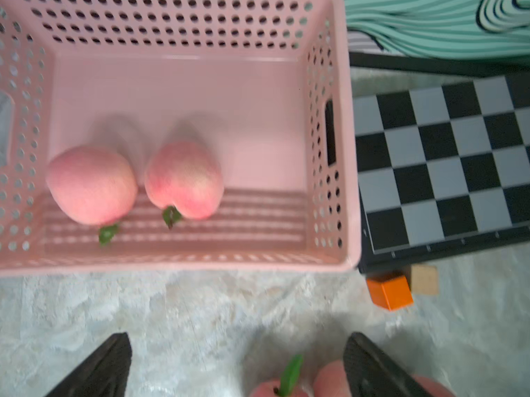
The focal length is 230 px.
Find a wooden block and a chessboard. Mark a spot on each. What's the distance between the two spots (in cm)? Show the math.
Wooden block: at (424, 275), depth ≈ 25.5 cm
Chessboard: at (466, 149), depth ≈ 26.1 cm
Offset across the image ≈ 14.1 cm
Depth offset = 26.1 − 25.5 = 0.6 cm
Straight-line distance = √(offset across the image² + depth offset²) = √(14.1² + 0.6²) = 14.1 cm
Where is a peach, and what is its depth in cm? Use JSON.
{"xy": [91, 183], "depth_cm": 21.1}
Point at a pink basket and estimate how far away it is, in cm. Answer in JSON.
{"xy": [126, 74], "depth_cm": 29.2}
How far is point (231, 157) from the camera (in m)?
0.29
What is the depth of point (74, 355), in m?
0.26
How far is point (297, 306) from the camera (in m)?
0.28
